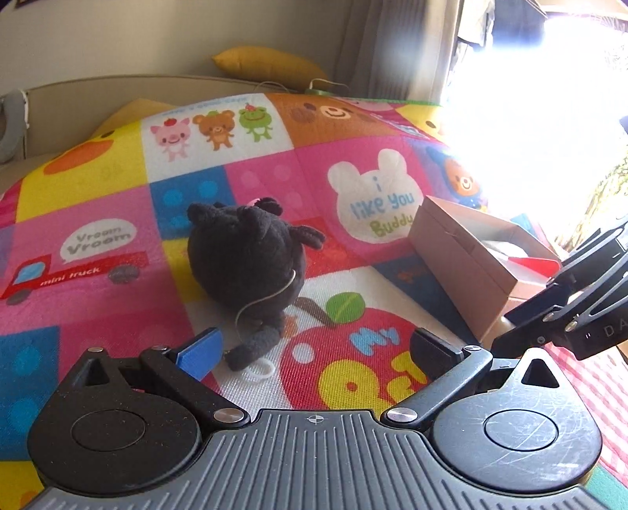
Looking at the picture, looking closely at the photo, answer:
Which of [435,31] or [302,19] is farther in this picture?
[302,19]

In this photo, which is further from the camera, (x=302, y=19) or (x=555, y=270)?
(x=302, y=19)

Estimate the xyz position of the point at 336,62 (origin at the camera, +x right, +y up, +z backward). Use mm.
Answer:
(98, 836, -1036)

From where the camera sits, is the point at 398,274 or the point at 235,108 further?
the point at 235,108

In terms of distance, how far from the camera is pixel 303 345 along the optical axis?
19.0 cm

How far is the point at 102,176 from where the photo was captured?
277 millimetres

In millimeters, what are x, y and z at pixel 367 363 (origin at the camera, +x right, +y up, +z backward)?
(36, -69, -187)

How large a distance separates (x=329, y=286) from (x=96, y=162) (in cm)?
32.1

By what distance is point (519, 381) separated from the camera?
66mm

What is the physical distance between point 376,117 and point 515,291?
41.0 cm

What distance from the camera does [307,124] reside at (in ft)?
1.282

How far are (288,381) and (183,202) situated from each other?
0.242 m

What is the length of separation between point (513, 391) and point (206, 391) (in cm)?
8.5

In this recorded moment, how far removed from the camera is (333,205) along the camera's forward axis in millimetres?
372

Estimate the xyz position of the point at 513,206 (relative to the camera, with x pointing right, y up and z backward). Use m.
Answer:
(0.417, 0.111, -0.504)

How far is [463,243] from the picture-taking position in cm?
27.0

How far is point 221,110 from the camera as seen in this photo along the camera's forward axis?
360mm

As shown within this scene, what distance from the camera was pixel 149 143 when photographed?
1.017 ft

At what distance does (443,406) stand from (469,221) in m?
0.374

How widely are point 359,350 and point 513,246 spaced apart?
0.302m

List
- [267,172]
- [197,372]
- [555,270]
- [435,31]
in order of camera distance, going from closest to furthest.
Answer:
[197,372] → [555,270] → [267,172] → [435,31]

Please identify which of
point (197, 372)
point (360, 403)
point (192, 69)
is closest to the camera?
point (197, 372)

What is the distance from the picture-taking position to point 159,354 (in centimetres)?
8.8
